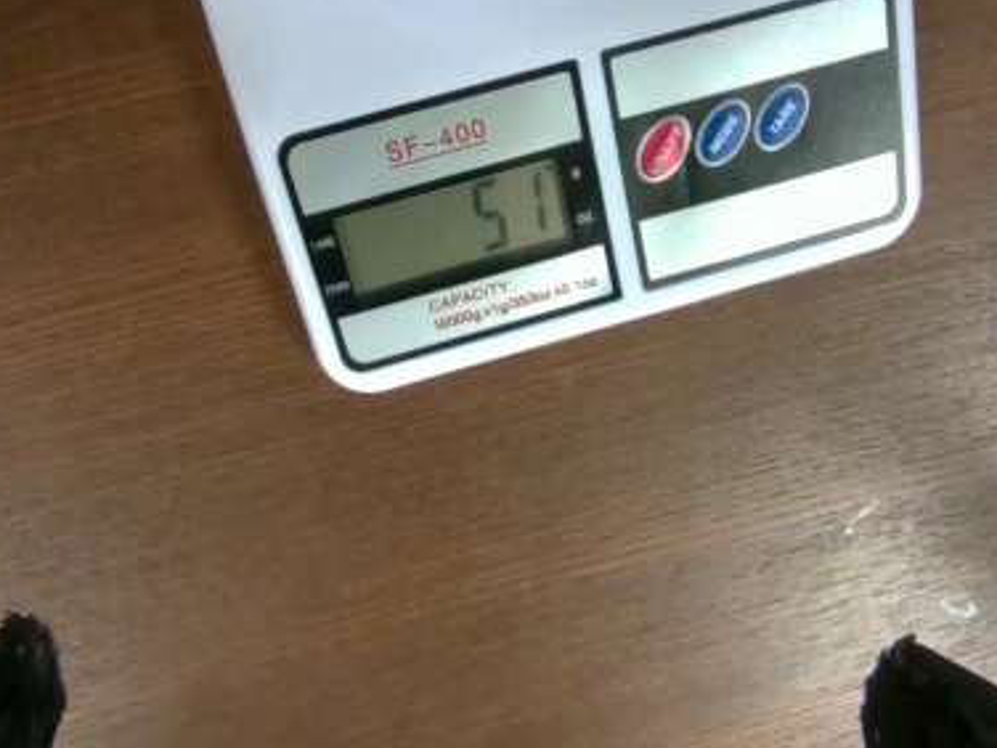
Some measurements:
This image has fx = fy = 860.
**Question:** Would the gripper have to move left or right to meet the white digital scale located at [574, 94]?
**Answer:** right

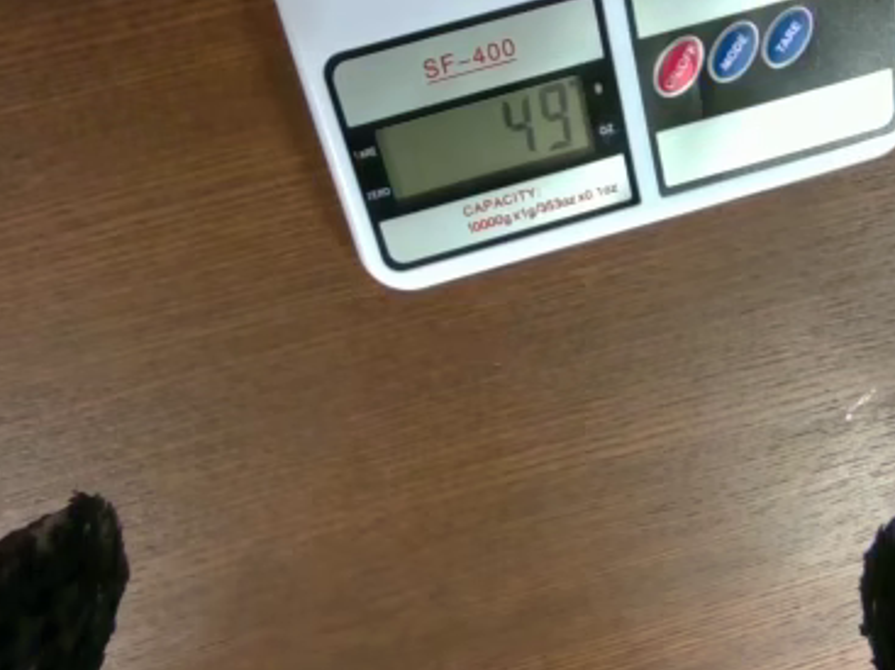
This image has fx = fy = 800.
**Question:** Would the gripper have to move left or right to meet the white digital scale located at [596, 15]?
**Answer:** right

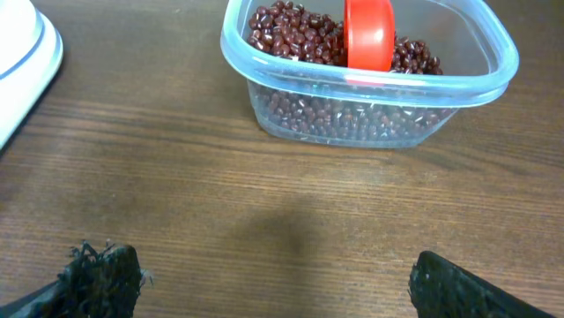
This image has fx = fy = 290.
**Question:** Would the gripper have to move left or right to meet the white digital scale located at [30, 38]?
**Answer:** left

